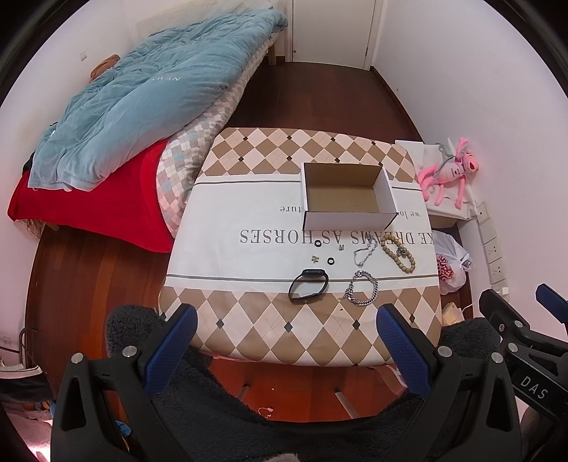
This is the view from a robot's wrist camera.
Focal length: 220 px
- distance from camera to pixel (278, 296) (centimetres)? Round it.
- 38 centimetres
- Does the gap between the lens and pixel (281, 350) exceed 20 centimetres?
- yes
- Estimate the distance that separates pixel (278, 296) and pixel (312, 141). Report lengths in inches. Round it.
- 16 inches
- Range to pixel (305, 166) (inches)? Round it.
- 17 inches
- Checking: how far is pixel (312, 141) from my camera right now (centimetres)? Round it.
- 54 centimetres
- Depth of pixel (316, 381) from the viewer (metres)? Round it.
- 0.68 metres
